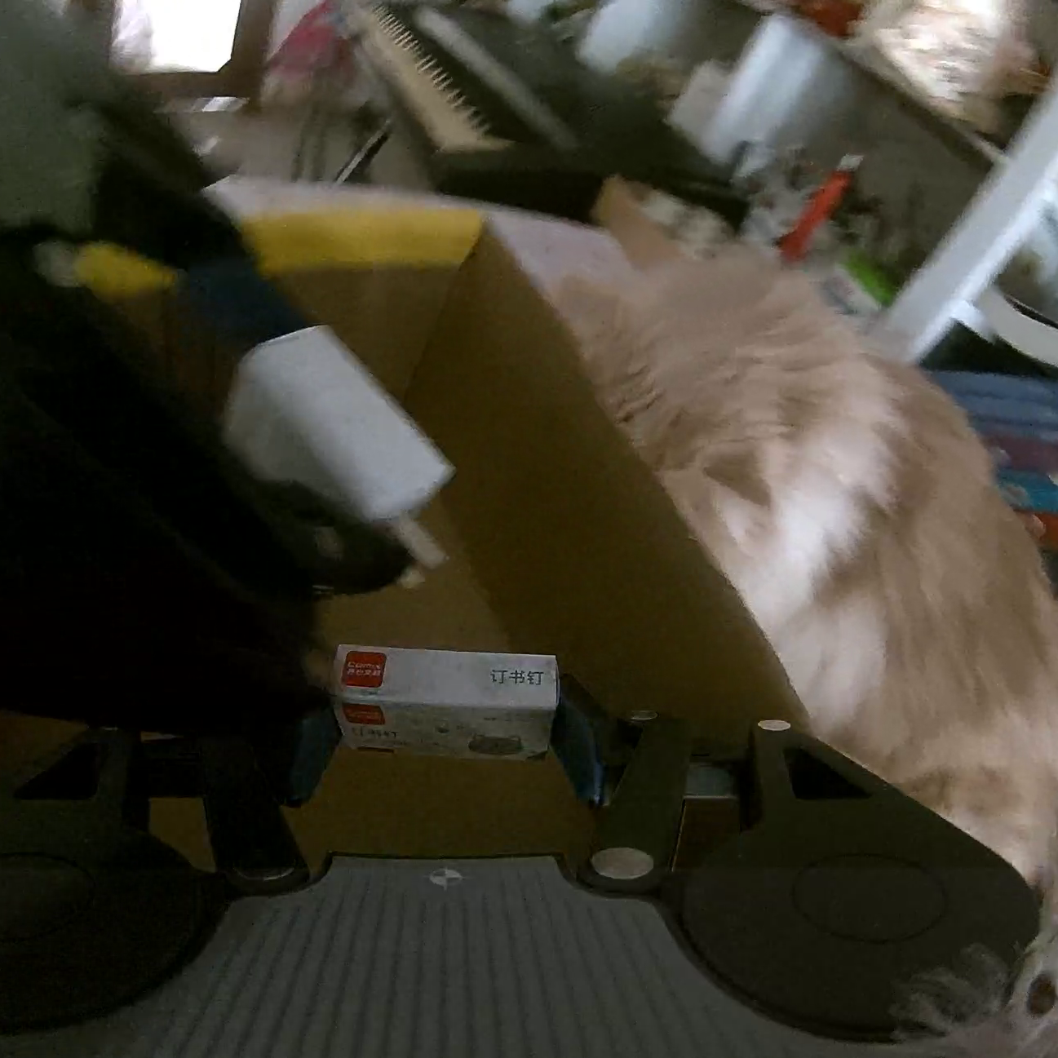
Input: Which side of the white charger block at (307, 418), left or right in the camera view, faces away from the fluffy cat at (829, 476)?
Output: left
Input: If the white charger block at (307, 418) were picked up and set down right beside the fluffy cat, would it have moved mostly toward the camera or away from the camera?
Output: away from the camera
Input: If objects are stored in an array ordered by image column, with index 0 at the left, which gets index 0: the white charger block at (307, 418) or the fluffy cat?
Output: the white charger block
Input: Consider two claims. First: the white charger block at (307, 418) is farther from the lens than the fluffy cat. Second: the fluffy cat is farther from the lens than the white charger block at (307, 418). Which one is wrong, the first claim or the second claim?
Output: the first claim
